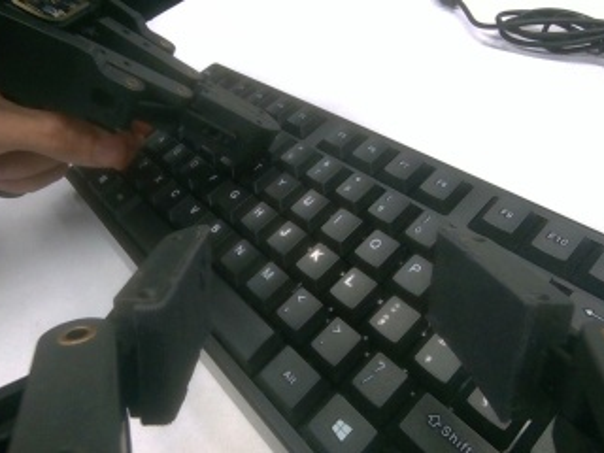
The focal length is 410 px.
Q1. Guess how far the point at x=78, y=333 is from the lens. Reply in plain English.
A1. In this image, the depth of the point at x=78, y=333 is roughly 62 millimeters.

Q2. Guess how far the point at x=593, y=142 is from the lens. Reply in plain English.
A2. In this image, the depth of the point at x=593, y=142 is roughly 200 millimeters.

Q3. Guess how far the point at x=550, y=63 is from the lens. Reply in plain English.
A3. In this image, the depth of the point at x=550, y=63 is roughly 243 millimeters.

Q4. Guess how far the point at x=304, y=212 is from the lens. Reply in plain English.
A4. In this image, the depth of the point at x=304, y=212 is roughly 180 millimeters.

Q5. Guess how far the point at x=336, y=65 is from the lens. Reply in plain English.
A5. In this image, the depth of the point at x=336, y=65 is roughly 288 millimeters.

